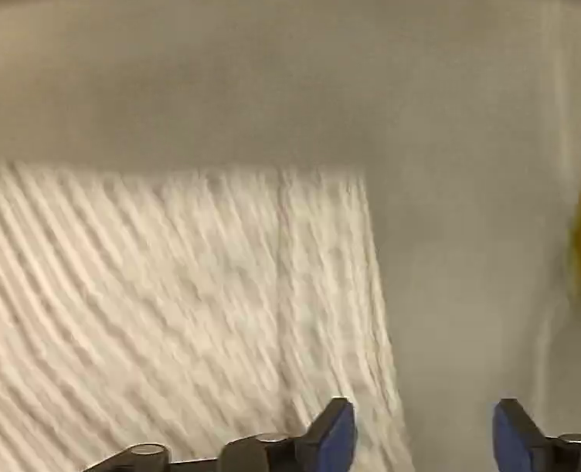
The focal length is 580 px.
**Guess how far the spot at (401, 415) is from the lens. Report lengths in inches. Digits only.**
8.9

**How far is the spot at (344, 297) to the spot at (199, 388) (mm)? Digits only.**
81

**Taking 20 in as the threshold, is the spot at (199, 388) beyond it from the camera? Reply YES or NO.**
NO.

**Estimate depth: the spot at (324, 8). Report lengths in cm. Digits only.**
49.2

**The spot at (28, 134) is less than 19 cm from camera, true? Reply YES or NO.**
NO.

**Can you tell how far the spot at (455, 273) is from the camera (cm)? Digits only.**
27.8

